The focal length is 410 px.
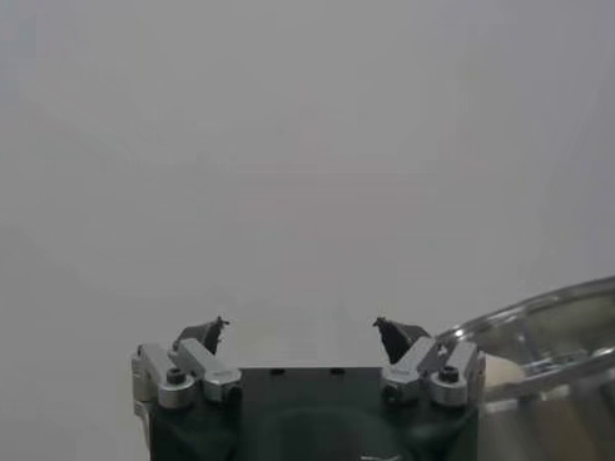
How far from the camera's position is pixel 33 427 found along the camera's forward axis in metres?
0.626

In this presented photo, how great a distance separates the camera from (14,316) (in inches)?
25.07

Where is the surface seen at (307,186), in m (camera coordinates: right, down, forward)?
(-0.002, -0.079, 0.738)

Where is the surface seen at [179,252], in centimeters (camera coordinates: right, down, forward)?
(-21.9, 3.7, 69.0)

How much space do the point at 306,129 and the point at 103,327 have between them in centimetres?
48.9

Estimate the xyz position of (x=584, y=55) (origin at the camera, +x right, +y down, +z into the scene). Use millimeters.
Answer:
(552, -350, 860)

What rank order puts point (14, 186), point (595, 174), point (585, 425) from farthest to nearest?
1. point (595, 174)
2. point (14, 186)
3. point (585, 425)

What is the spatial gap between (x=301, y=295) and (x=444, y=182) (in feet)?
1.086

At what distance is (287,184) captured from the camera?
0.733 metres

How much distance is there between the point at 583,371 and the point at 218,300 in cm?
52.9

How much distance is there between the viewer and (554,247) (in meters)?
0.796

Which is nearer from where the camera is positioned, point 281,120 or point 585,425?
point 585,425

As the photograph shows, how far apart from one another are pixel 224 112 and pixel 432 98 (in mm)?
392

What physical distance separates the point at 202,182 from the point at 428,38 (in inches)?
20.27

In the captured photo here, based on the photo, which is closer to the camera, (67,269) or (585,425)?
(585,425)

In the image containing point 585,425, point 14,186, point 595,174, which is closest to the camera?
point 585,425

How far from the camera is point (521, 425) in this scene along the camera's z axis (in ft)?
0.923

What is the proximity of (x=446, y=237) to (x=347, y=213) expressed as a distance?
18.5cm

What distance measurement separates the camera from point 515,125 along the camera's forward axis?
809mm

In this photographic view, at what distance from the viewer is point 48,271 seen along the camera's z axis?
2.140 feet

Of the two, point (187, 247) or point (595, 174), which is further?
point (595, 174)

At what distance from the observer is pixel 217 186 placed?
0.714m

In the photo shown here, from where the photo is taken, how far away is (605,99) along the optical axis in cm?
84.9
